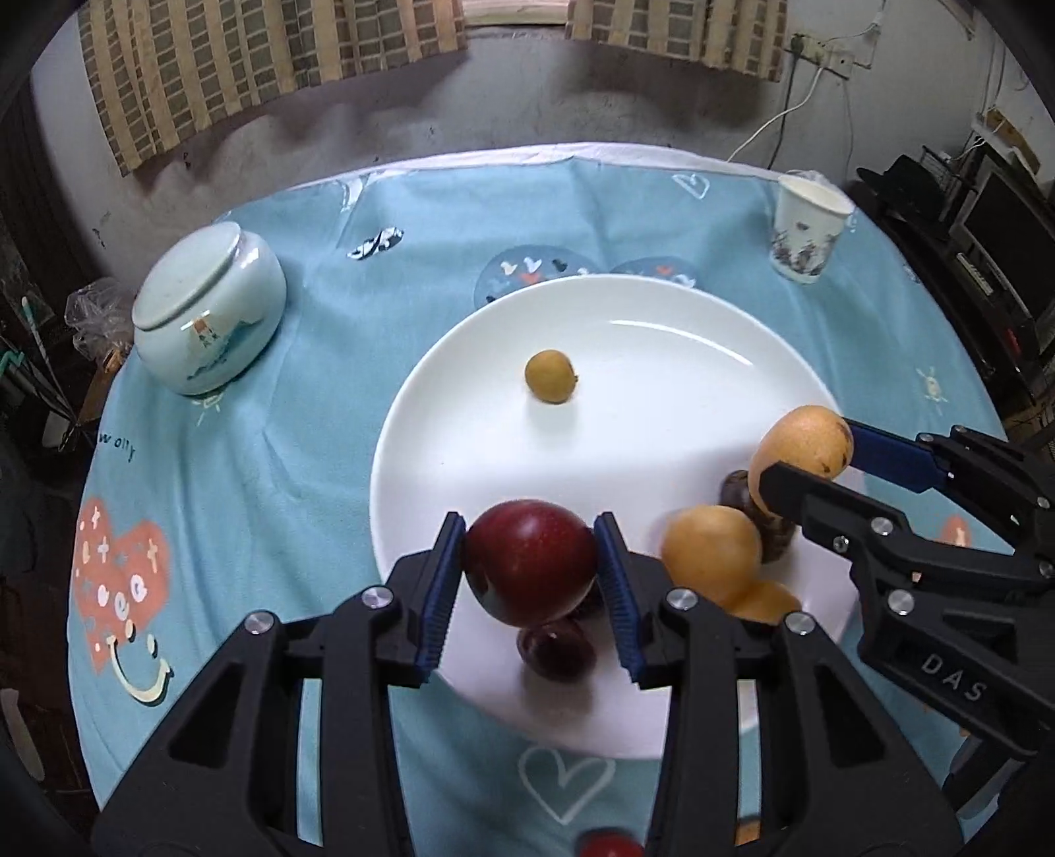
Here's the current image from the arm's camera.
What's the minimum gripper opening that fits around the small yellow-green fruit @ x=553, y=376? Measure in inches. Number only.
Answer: 1.0
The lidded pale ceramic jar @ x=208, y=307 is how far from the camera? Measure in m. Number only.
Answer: 0.193
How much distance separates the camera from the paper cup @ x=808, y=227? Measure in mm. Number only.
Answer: 244
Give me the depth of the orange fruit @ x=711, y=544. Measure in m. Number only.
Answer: 0.144
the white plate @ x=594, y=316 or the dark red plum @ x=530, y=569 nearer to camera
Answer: dark red plum
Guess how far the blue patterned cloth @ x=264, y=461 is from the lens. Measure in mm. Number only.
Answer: 205
